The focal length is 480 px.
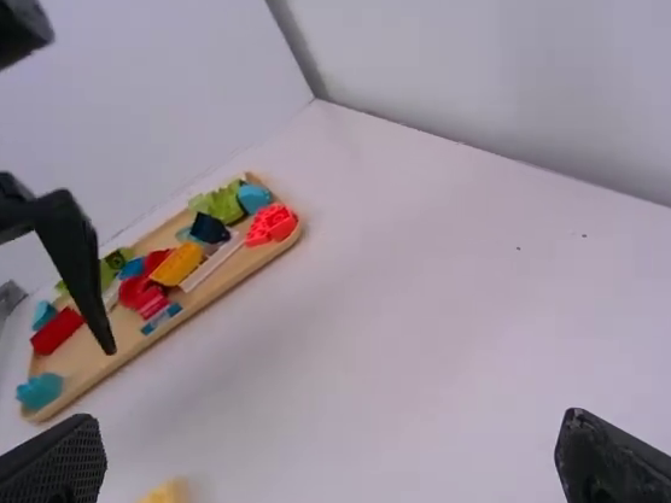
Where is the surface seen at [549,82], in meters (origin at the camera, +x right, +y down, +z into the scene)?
(0.184, -0.145, 0.411)

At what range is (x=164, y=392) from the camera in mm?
443

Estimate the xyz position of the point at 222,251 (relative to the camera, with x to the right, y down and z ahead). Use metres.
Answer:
(-0.138, 0.000, 0.577)

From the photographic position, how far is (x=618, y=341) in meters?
0.290

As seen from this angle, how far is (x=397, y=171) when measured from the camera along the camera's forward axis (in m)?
0.564

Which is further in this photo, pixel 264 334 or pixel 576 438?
pixel 264 334

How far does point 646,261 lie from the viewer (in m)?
0.325

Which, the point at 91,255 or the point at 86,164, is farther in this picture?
the point at 86,164

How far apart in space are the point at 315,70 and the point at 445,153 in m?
0.443

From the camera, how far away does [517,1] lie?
1.284 feet

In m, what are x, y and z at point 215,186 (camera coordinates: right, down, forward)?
(-0.201, -0.109, 0.793)

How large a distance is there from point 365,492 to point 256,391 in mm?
139

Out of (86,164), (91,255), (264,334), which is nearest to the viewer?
(91,255)

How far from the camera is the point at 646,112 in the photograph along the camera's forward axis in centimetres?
34.8

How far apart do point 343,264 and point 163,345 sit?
0.215 m

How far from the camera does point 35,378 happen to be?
1.651 ft

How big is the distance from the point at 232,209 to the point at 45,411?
0.317m

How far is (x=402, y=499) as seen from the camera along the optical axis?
0.893 feet

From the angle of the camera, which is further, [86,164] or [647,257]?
[86,164]

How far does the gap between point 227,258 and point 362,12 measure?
360 millimetres

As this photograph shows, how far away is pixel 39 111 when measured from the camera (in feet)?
2.286

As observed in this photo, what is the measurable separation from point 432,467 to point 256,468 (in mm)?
129

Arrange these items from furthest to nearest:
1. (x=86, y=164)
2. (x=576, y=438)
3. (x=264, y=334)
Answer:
(x=86, y=164) > (x=264, y=334) > (x=576, y=438)
